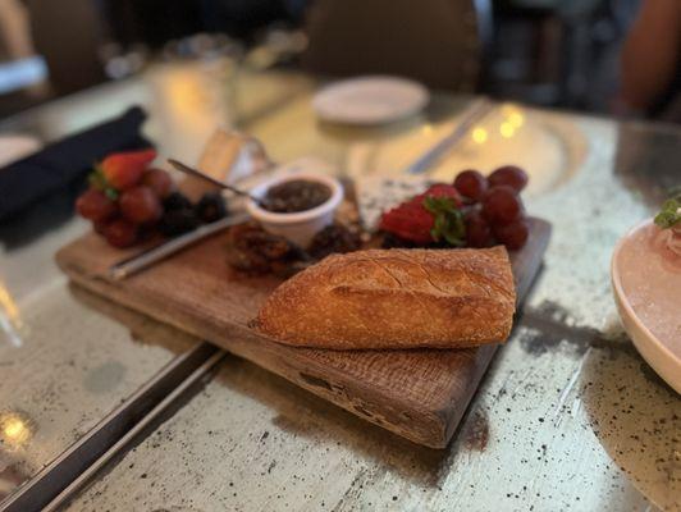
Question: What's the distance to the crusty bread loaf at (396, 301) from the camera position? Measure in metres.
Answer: 0.514 m

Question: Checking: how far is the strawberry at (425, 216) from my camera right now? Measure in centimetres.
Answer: 57.3 cm

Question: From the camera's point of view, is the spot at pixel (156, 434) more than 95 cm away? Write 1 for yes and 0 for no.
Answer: 0

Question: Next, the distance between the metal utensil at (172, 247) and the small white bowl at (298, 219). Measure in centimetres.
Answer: 9.5 cm

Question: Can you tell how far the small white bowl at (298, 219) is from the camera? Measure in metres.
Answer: 0.612 m

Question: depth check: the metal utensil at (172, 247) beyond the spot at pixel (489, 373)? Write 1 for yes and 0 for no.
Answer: 1

